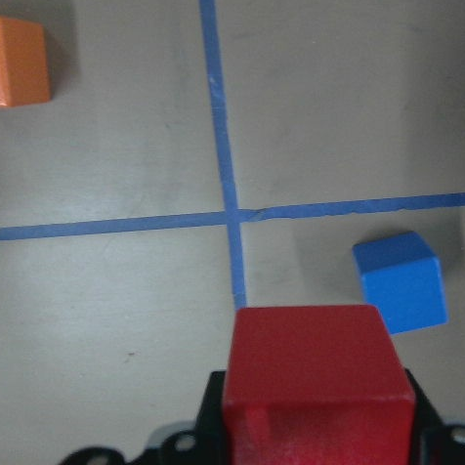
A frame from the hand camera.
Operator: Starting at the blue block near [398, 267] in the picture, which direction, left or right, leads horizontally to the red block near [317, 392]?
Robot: Left.
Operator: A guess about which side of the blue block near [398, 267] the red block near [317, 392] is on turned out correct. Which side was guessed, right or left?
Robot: Left.
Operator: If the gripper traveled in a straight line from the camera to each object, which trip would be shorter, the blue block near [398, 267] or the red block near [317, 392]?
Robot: The red block.
